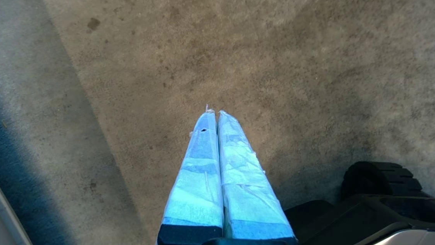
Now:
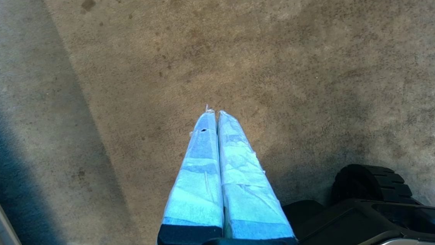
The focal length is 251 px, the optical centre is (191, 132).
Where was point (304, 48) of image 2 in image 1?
[301, 51]
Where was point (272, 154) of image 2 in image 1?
[278, 156]
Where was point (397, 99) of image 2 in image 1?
[399, 95]
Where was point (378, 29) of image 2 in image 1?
[373, 28]
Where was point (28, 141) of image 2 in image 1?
[42, 156]
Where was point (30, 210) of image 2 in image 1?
[45, 223]
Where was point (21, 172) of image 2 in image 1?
[36, 186]
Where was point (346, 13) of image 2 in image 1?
[340, 14]
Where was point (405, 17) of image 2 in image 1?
[399, 14]
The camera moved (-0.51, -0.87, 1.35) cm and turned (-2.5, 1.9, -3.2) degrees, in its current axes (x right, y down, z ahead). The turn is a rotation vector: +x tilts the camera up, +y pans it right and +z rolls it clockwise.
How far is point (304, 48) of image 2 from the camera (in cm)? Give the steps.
Same point in image 1: (301, 51)
Lens distortion: small
Corrected for the turn = (301, 51) rotated by (2.5, -1.9, 3.2) degrees = (297, 46)
Parallax in x = 297 − 304 = -7 px, too small to triangulate
Depth by eye ≈ 44.5 cm
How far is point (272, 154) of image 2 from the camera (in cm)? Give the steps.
Same point in image 1: (278, 156)
Lens distortion: small
Corrected for the turn = (278, 156) rotated by (2.5, -1.9, 3.2) degrees = (267, 149)
Parallax in x = 267 − 272 = -5 px, too small to triangulate
Depth by eye ≈ 50.5 cm
